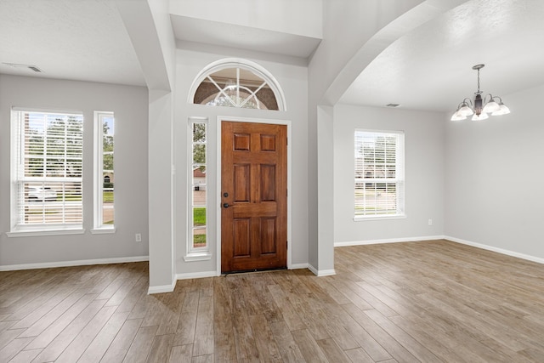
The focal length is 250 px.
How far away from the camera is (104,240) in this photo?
4.00m

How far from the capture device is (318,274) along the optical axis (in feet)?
11.1

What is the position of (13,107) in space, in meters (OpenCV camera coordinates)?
(-3.85, -1.10, 3.70)

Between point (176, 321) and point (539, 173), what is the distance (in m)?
5.84

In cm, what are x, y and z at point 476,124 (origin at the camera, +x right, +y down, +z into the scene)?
(417, -116, 508)

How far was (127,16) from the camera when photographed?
1.92m

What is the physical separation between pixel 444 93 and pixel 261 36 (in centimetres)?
350

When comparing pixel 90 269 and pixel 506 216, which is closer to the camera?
pixel 90 269

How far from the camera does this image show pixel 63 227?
393 cm

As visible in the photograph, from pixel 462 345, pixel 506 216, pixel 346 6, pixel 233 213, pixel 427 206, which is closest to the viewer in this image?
pixel 462 345

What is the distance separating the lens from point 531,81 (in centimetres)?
394

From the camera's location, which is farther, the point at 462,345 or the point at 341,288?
the point at 341,288

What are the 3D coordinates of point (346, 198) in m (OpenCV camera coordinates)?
(1.53, 0.35, 5.14)

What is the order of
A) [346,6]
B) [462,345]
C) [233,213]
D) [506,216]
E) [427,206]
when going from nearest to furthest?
[462,345]
[346,6]
[233,213]
[506,216]
[427,206]

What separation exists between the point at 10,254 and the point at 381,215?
6.47 metres

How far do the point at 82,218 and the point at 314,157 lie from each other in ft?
12.3

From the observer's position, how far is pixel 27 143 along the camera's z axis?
12.5ft

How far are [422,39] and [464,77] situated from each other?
157 cm

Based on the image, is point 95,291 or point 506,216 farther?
point 506,216

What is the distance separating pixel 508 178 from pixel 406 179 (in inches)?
64.9

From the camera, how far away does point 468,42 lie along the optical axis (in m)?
2.81

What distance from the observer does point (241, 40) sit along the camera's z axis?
10.7 feet

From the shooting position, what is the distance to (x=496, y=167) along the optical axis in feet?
15.5
